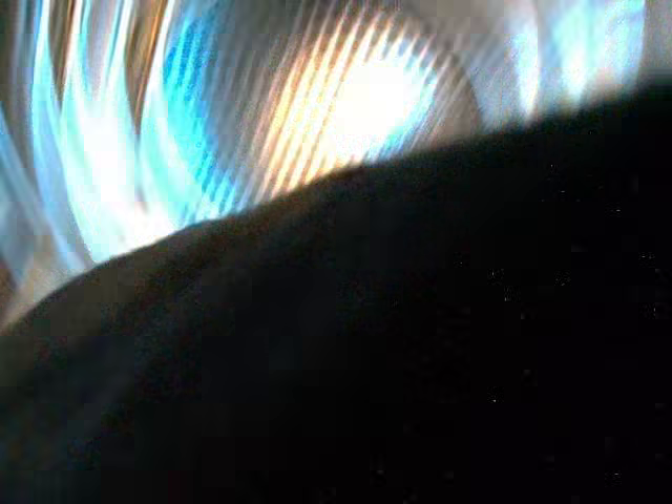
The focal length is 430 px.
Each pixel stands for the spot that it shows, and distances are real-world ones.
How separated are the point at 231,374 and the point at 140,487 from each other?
0.071ft

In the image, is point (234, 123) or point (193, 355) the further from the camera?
point (234, 123)

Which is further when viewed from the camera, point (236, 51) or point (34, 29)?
point (236, 51)

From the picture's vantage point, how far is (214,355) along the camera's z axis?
74mm

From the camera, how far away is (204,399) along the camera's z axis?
0.069 meters

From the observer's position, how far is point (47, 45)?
294 millimetres

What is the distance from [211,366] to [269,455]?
0.018 m

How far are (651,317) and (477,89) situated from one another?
0.391m

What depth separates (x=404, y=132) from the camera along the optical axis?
417 millimetres

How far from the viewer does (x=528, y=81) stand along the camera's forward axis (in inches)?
15.50

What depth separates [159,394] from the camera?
0.070m

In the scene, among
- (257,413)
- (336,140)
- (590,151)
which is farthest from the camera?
(336,140)

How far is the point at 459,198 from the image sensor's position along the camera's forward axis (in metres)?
0.093

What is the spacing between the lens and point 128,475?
0.223 feet

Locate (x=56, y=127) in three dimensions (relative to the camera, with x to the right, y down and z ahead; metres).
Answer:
(-0.201, -0.086, 0.306)

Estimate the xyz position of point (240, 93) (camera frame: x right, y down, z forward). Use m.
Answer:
(-0.094, -0.151, 0.421)

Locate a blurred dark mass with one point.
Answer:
(420, 358)

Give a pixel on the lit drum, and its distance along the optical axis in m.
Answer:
[347, 105], 0.396 m

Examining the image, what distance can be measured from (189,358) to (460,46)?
0.408 meters
